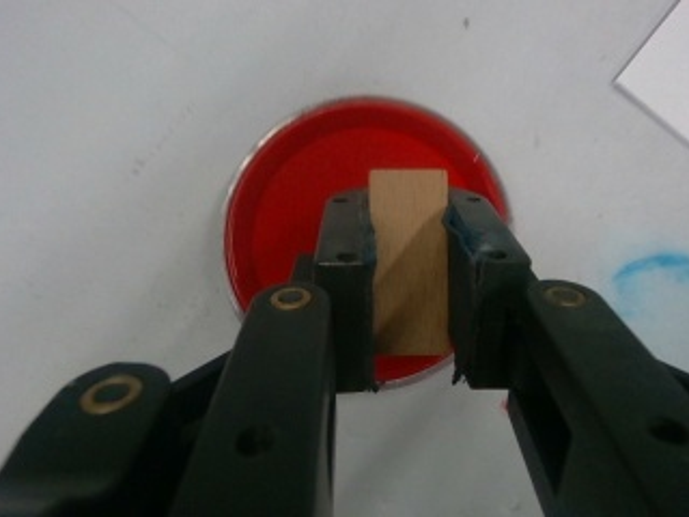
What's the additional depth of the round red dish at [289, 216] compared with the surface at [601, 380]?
~0.07 m
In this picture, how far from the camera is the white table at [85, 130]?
~0.15 m
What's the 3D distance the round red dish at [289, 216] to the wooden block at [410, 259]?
~0.04 m
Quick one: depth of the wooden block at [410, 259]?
~0.10 m
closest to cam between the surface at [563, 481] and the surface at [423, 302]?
The surface at [563, 481]
